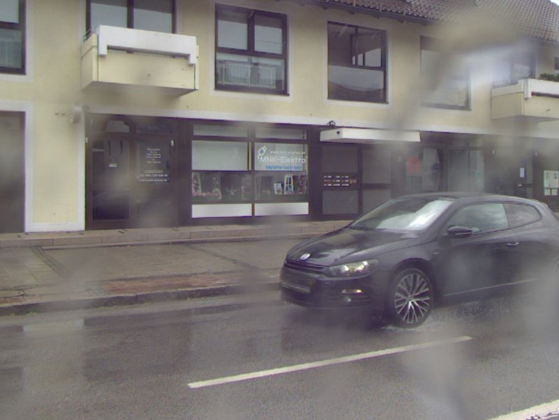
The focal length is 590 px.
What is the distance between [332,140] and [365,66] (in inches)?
145

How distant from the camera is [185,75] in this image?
13.5m

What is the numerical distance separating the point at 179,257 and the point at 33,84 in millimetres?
5564

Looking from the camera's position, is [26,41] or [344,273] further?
[26,41]

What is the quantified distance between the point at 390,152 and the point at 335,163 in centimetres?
219

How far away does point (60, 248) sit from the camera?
38.5 feet

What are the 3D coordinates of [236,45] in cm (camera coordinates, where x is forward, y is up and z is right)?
(1569, 423, -115)

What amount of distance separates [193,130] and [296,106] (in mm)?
3038

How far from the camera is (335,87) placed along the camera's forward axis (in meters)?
20.7

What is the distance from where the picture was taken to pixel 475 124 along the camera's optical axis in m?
19.8

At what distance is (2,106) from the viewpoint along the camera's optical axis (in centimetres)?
1283

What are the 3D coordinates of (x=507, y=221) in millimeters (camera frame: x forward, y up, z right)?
(7761, -144, 2975)

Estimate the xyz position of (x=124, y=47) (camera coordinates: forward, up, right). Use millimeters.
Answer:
(12890, 3448, -3410)

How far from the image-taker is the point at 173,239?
1330 centimetres

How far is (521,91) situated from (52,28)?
1423 centimetres

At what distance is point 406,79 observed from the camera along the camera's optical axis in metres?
18.3

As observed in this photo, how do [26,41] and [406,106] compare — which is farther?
[406,106]

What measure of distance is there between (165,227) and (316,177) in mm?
5119

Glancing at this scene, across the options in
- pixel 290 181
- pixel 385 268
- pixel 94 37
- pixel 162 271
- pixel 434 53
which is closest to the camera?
pixel 385 268

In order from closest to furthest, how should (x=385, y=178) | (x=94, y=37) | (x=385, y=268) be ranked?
(x=385, y=268)
(x=94, y=37)
(x=385, y=178)

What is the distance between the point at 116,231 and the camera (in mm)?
12896

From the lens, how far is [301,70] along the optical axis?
16466 millimetres

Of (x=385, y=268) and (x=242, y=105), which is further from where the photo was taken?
(x=242, y=105)
